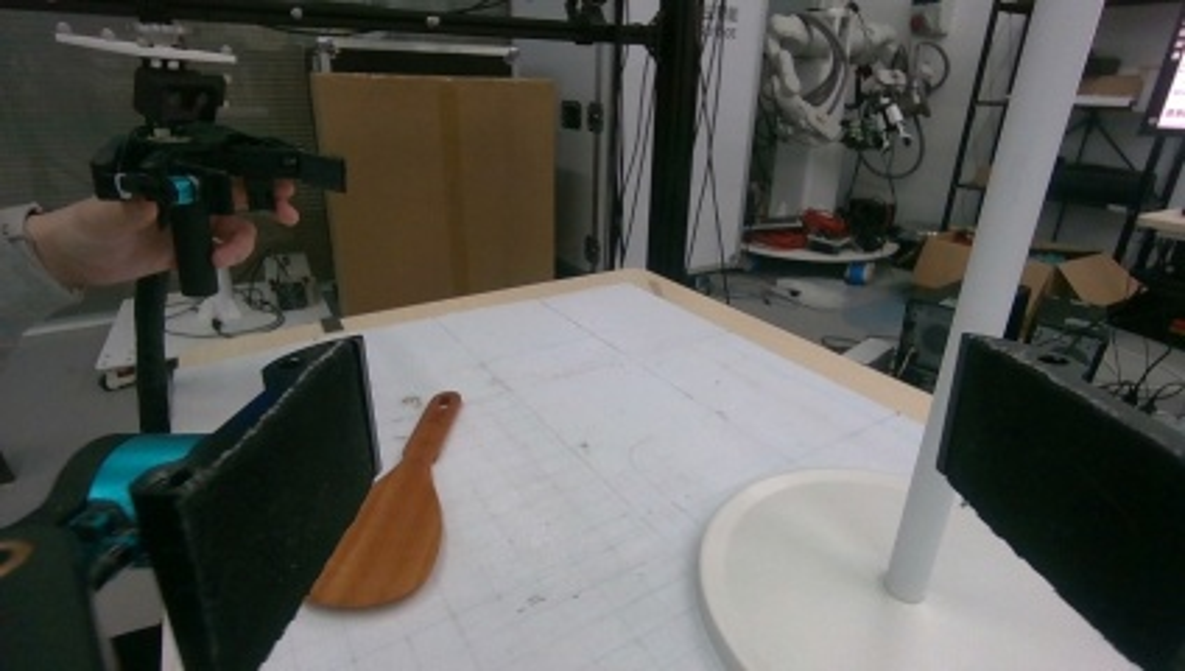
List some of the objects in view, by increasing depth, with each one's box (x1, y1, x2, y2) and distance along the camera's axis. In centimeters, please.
wooden spatula: [307, 391, 461, 609], 33.6 cm
brown cardboard panel: [310, 73, 553, 316], 206.9 cm
brown cardboard panel: [1020, 260, 1054, 336], 209.4 cm
open cardboard box: [914, 232, 1140, 338], 221.3 cm
brown cardboard panel: [1056, 254, 1140, 308], 227.9 cm
brown cardboard panel: [914, 232, 973, 288], 258.8 cm

